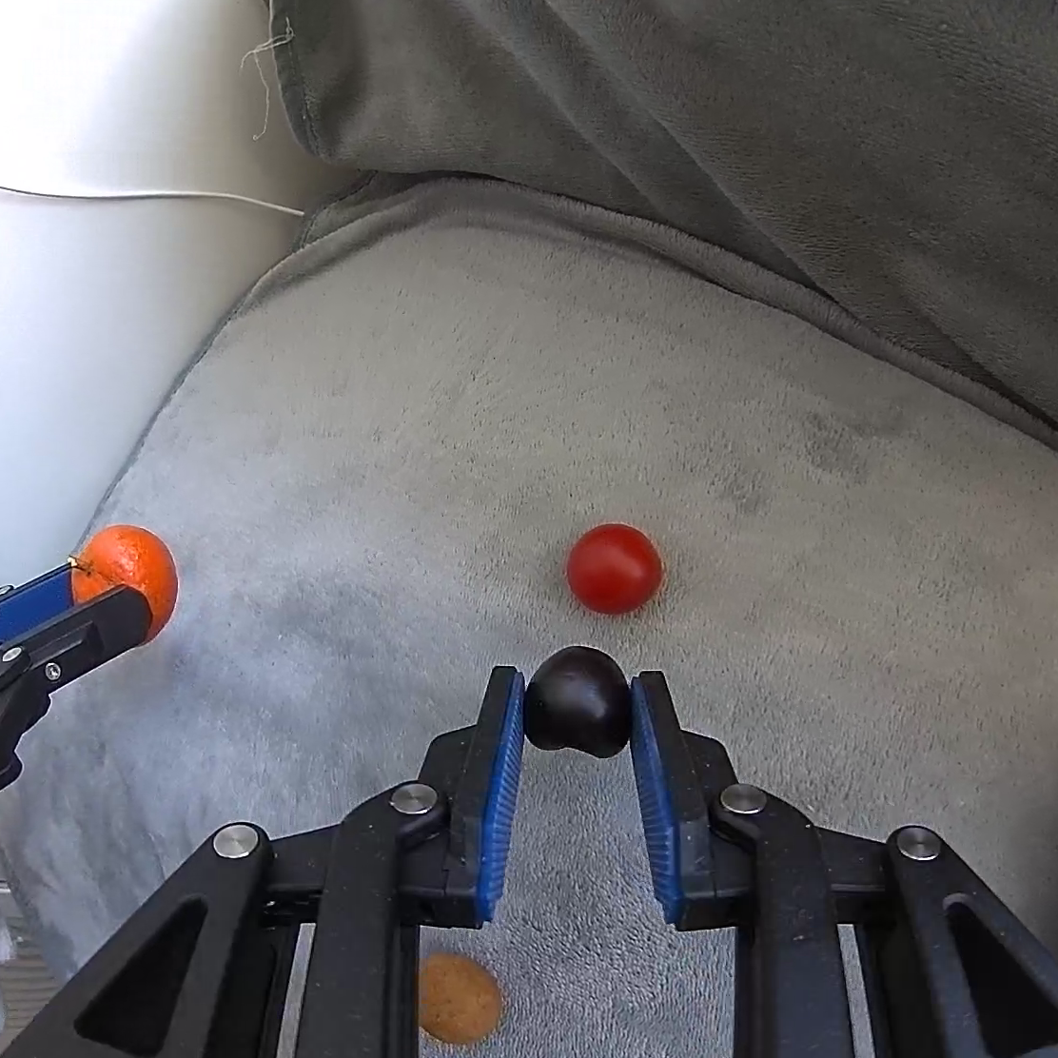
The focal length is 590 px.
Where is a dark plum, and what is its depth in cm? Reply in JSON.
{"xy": [577, 702], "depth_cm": 11.9}
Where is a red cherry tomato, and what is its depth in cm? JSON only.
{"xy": [615, 569], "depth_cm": 15.2}
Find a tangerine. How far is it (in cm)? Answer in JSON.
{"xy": [134, 574], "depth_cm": 14.6}
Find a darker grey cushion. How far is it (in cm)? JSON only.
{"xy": [852, 82], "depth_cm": 9.8}
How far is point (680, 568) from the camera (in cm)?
16.5
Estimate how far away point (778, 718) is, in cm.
14.2
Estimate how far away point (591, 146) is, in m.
0.185
